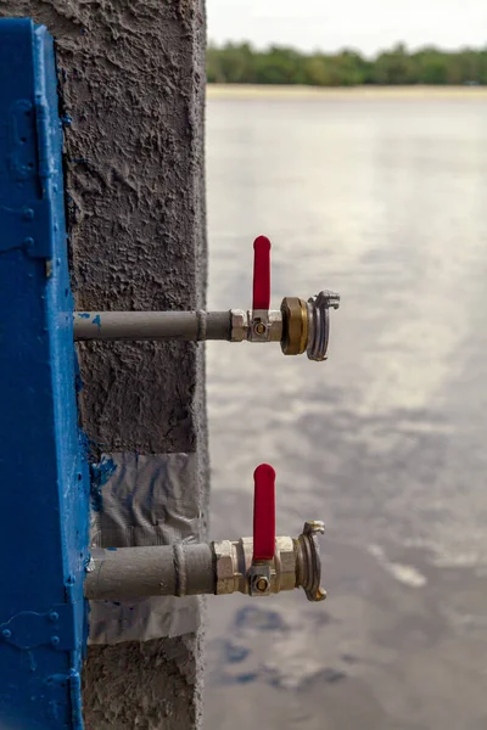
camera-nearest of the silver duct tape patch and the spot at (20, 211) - the spot at (20, 211)
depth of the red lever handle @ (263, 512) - 1.2 m
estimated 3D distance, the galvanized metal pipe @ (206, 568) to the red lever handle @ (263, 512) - 0.1 m
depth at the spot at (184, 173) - 1.3 m
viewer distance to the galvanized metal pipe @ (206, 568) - 1.2 m
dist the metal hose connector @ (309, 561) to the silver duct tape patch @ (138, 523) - 0.2 m
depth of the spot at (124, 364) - 1.3 m
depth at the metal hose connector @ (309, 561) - 1.2 m
